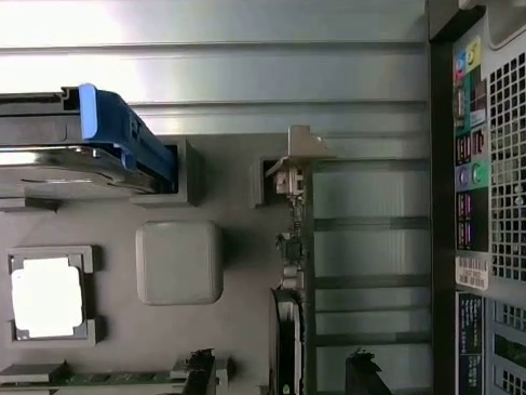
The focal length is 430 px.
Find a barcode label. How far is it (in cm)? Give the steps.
Pixel: (470, 268)
Edge pixels: (471, 258), (471, 287)
Apparent size = 287 - 258 = 29 px
True size ≈ 1.8 cm
Depth = focal length * true size / apparent size = 430 * 1.8 / 29 = 26.7 cm
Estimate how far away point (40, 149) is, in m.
0.13
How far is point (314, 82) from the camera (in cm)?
28.5
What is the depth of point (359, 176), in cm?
28.8
